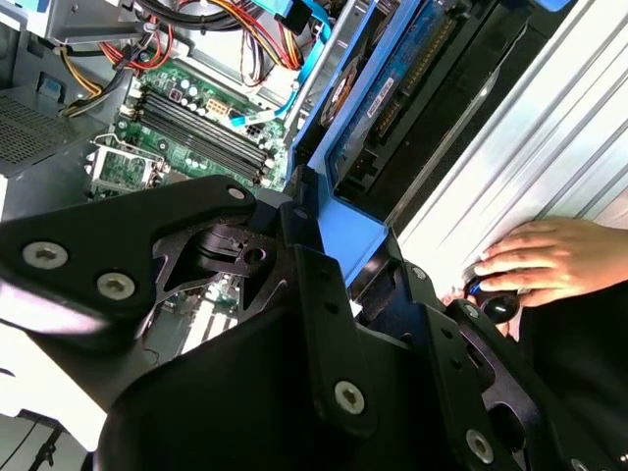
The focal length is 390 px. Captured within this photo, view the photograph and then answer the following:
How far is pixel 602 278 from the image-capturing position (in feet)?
1.402

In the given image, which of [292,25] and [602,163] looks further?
[602,163]

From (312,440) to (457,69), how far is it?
0.120 m

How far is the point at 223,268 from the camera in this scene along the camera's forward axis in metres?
0.108

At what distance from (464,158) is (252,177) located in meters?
0.231

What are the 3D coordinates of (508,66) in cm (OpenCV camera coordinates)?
(11.0, -9.4, 21.6)

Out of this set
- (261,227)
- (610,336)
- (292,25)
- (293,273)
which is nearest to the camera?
(293,273)

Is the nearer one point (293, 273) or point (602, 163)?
point (293, 273)

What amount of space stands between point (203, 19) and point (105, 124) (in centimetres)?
17.1

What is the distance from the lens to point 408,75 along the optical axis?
13.2 cm

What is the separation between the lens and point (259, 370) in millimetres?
71

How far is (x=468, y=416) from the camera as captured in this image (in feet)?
0.246

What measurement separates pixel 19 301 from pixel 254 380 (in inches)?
1.56

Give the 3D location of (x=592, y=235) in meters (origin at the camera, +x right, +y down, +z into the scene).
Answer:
(0.314, 0.001, 0.432)

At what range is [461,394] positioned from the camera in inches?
3.11

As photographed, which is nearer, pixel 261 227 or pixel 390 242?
pixel 261 227

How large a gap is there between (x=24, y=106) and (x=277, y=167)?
9.47 inches

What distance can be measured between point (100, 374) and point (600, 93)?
1.597 ft

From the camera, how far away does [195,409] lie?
0.059 m

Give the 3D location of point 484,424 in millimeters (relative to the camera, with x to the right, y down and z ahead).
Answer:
(34, 37, 75)

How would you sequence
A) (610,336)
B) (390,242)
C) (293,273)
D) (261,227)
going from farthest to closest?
1. (610,336)
2. (390,242)
3. (261,227)
4. (293,273)

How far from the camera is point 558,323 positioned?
62.5 centimetres

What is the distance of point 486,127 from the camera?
40.6cm
